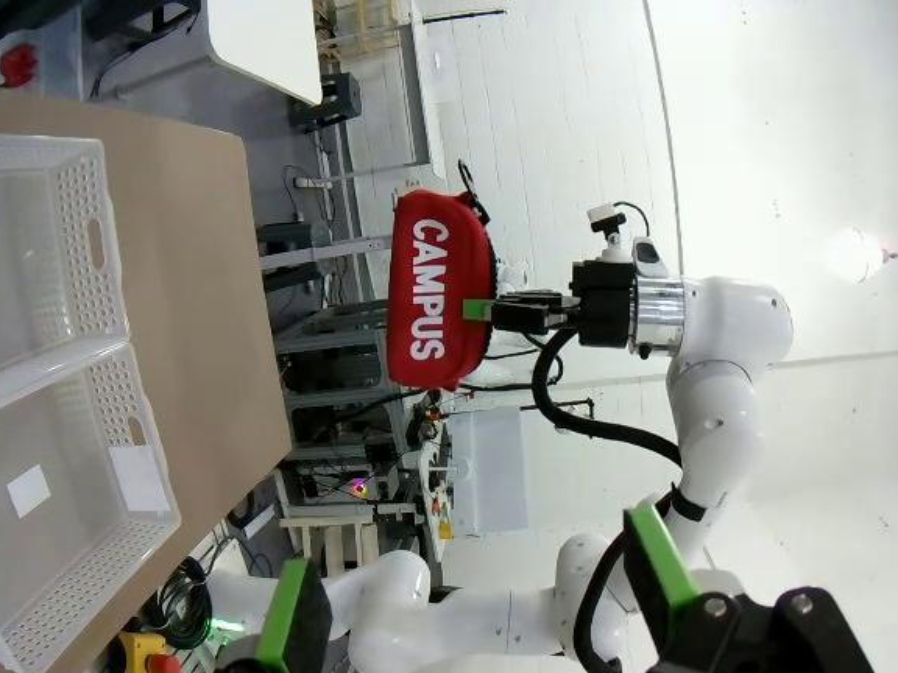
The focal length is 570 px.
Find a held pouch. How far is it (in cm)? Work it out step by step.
Pixel: (437, 288)
Opposite edges: (437, 389), (444, 194)
Apparent span = √((444 − 437)² + (389 − 194)²) = 195 px
True span ≈ 20.7 cm
Depth = focal length × true span / apparent span = 570 × 20.7 / 195 = 60.5 cm
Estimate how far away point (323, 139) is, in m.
3.82
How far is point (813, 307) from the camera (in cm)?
385.8
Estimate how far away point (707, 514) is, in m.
0.55
